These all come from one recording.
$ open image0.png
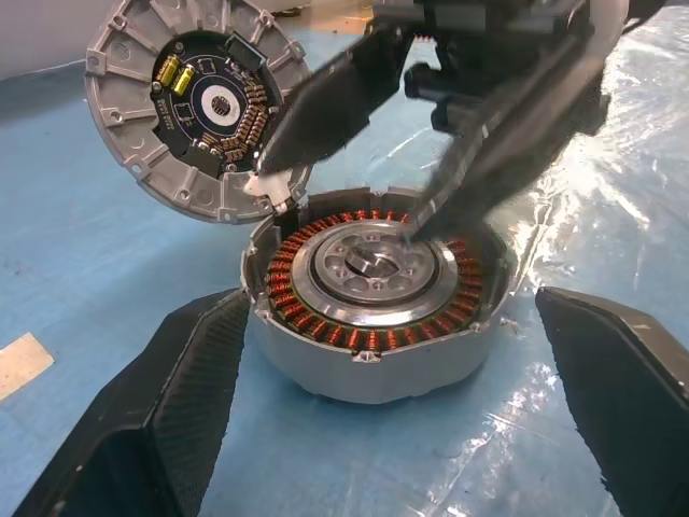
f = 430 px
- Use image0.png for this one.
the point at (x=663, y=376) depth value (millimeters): 61
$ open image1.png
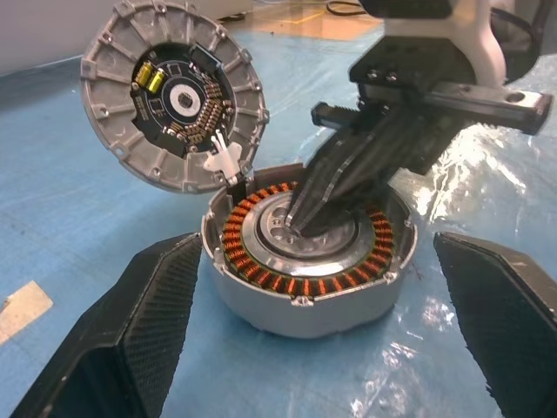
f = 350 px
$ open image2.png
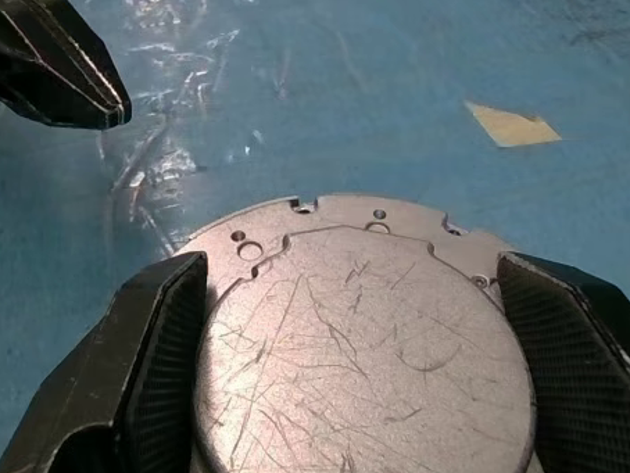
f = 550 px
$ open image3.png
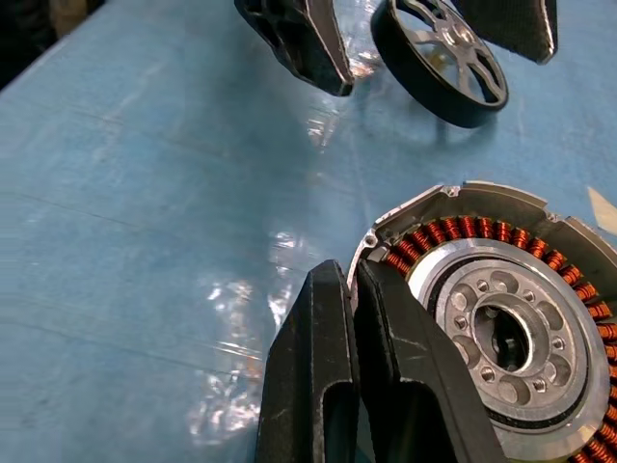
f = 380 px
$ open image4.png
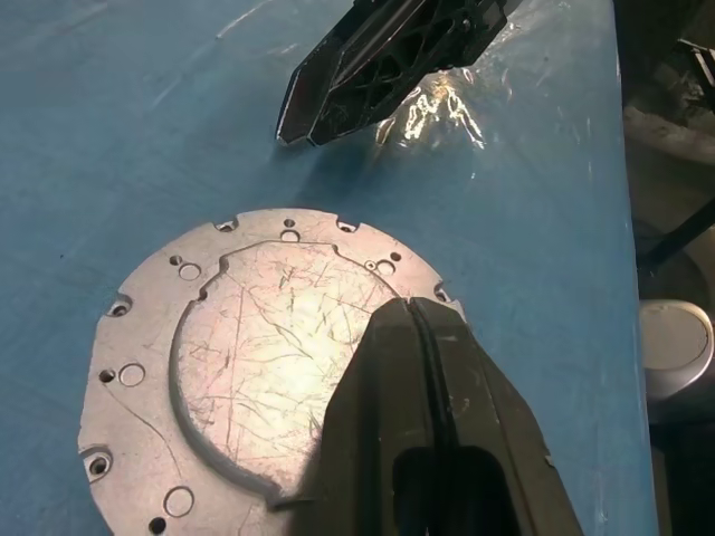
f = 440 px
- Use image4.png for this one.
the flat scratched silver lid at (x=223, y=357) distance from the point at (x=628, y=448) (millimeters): 142
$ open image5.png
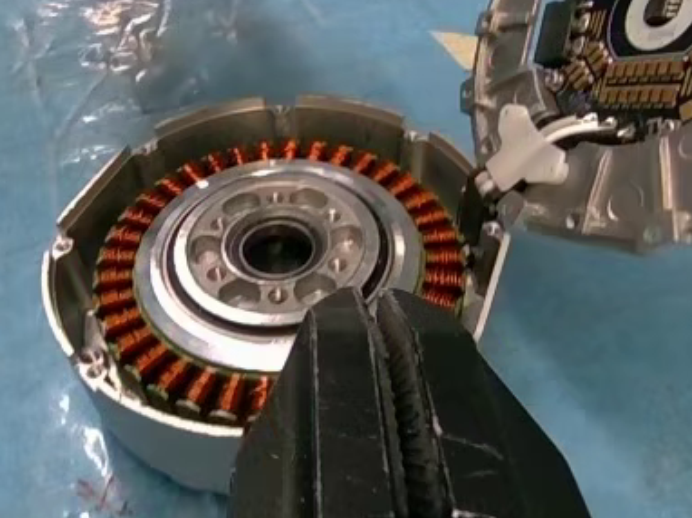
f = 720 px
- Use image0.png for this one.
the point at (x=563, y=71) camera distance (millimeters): 109
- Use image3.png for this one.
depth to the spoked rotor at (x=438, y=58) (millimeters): 184
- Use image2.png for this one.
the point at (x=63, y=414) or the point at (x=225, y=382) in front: point at (x=63, y=414)
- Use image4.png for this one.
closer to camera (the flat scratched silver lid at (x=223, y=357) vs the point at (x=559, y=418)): flat scratched silver lid at (x=223, y=357)
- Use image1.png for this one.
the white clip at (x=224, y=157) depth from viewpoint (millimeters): 170
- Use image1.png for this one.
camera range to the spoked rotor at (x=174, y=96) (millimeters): 161
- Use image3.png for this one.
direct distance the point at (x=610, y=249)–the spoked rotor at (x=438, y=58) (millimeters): 118
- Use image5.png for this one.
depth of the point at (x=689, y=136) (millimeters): 119
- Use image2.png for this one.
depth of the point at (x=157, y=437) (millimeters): 70
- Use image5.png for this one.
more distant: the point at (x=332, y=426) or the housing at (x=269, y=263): housing at (x=269, y=263)
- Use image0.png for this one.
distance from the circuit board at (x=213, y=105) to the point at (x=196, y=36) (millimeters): 26
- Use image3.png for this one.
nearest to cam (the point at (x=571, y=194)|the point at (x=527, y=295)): point at (x=527, y=295)
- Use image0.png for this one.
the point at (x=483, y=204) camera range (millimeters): 98
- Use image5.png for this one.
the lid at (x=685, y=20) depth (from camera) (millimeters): 128
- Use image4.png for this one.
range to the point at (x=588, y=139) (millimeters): 265
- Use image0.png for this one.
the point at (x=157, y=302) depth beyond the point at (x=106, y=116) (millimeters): 53
